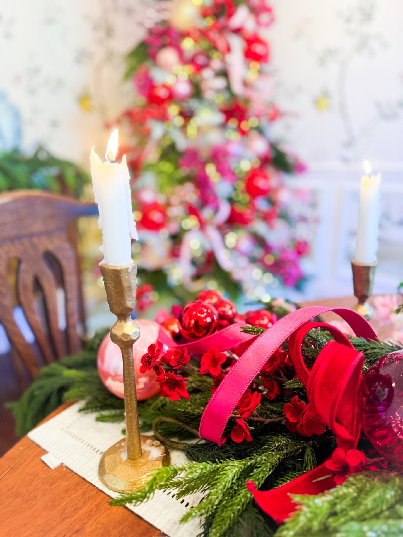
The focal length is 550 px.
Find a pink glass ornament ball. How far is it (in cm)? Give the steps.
Position in the image: (116, 363)
Edges: (117, 396), (145, 319)
Apparent size = sqrt((145 - 117)^2 + (396 - 319)^2) = 82 px
Physical size: about 8.1 cm
Distance = focal length * physical size / apparent size = 550 * 8.1 / 82 = 54.3 cm
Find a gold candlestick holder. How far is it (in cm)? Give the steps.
Position in the image: (136, 445)
Edges: (120, 266), (132, 490)
Apparent size = sqrt((132 - 120)^2 + (490 - 266)^2) = 224 px
Physical size: about 18.3 cm
Distance = focal length * physical size / apparent size = 550 * 18.3 / 224 = 44.9 cm
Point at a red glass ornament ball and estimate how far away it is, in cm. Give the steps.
Position in the image: (197, 320)
Edges: (180, 330), (215, 309)
Apparent size = sqrt((215 - 180)^2 + (330 - 309)^2) = 41 px
Physical size: about 4.0 cm
Distance = focal length * physical size / apparent size = 550 * 4.0 / 41 = 53.7 cm
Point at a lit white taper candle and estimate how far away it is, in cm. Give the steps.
Position in the image: (113, 204)
Edges: (113, 131), (120, 264)
Apparent size = sqrt((120 - 113)^2 + (264 - 131)^2) = 133 px
Physical size: about 9.6 cm
Distance = focal length * physical size / apparent size = 550 * 9.6 / 133 = 39.7 cm
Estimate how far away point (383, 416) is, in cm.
40.6
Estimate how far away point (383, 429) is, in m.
0.41
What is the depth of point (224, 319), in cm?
56.8
